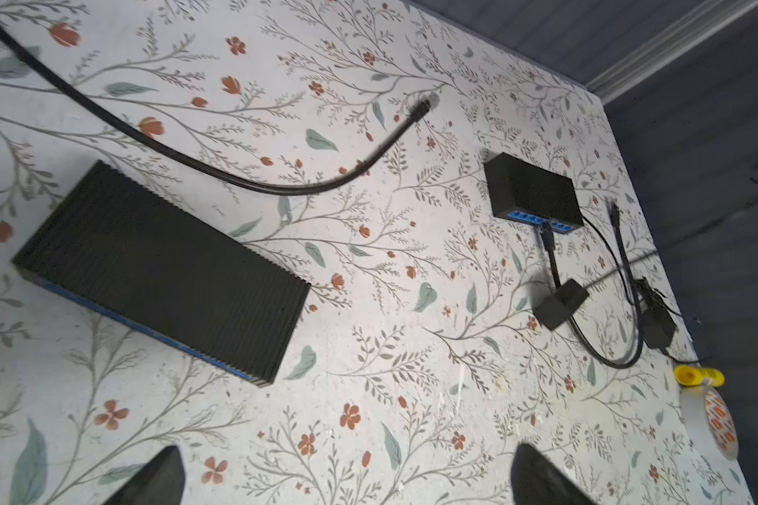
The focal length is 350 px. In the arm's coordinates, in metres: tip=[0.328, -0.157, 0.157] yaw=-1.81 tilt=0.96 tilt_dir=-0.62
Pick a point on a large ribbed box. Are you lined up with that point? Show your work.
Large ribbed box: at (164, 270)
Spot straight below the gripper: (229, 445)
Error right in the picture ≈ -0.051 m
Error up in the picture ≈ 0.084 m
Picture right, in the arm's axes = (cos(yaw), sin(yaw)) = (cos(-1.81), sin(-1.81)) = (-0.237, -0.972)
Picture up, in the arm's axes = (-sin(yaw), cos(yaw)) = (0.972, -0.237)
Move = error right × picture right + error up × picture up = -0.051 × (-0.237, -0.972) + 0.084 × (0.972, -0.237) = (0.094, 0.030) m
Target = tip + move = (0.328, -0.157) + (0.094, 0.030) = (0.422, -0.127) m
Length of the move = √(0.094² + 0.030²) = 0.099 m
Lined up (within 0.02 m)? 0.099 ≥ 0.02, so no
